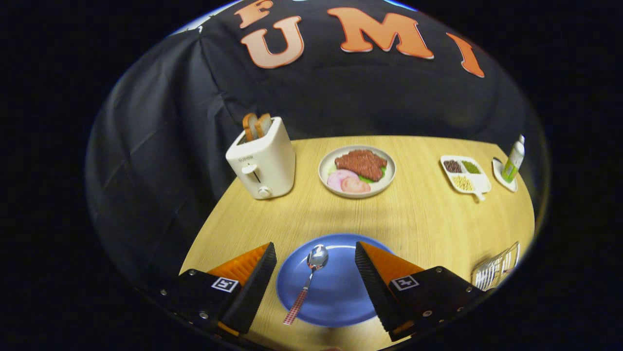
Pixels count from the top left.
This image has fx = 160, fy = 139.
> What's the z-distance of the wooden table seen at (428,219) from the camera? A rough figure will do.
~261 mm
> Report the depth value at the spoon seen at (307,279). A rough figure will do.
~224 mm
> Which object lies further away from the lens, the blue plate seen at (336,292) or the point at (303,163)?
the point at (303,163)
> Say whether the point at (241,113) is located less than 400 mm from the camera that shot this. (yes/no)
no
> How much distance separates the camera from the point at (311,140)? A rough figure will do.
~618 mm
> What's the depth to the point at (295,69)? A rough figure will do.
~487 mm
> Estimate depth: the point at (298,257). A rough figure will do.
~253 mm
